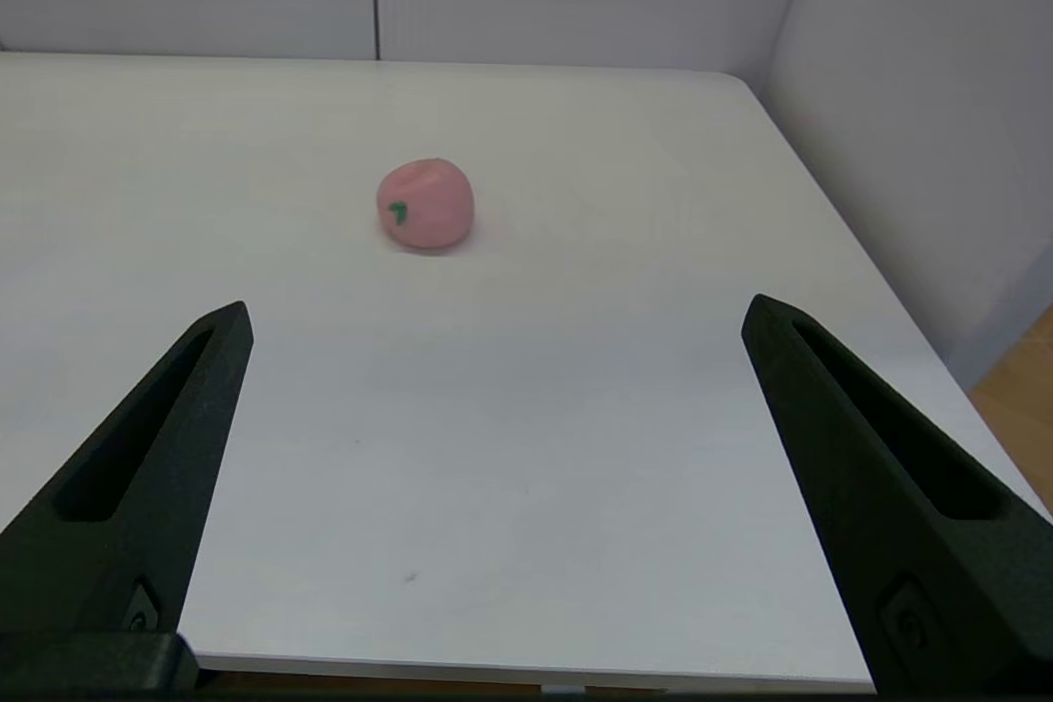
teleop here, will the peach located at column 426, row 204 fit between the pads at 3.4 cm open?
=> No.
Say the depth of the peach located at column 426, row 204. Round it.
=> ~41 cm.
